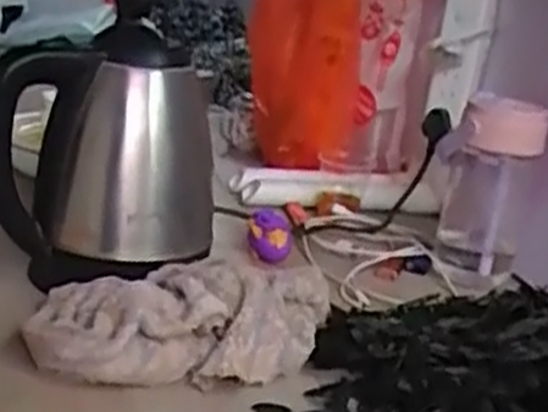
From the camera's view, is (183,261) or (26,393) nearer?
(26,393)

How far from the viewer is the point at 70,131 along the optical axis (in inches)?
30.03

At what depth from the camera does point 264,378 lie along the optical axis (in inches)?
25.72

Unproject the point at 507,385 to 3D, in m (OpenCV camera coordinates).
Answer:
(0.155, 0.119, 0.616)

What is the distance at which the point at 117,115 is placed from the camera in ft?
2.507

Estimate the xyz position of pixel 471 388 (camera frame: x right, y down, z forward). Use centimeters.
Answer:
(13.0, 12.0, 60.9)

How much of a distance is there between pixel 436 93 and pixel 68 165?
47.7 cm

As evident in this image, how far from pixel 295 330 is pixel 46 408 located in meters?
0.191

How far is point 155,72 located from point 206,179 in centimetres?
11.4

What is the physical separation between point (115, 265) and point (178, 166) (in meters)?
0.125

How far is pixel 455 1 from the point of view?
1.100 metres

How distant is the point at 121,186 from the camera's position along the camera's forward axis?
0.776m

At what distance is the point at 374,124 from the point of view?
1.206 meters

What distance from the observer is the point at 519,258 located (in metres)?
0.970

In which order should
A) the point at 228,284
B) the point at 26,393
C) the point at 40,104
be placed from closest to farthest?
the point at 26,393
the point at 228,284
the point at 40,104

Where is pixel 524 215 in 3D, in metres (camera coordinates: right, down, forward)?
(0.252, 0.010, 0.946)

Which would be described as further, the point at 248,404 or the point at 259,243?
the point at 259,243

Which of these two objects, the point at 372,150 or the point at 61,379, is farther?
the point at 372,150

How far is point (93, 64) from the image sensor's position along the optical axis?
0.703m

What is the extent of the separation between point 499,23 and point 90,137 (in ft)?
1.758

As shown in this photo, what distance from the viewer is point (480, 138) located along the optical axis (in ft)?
2.899

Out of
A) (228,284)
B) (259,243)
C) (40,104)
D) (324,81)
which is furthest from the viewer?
(324,81)

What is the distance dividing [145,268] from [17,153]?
0.258 m
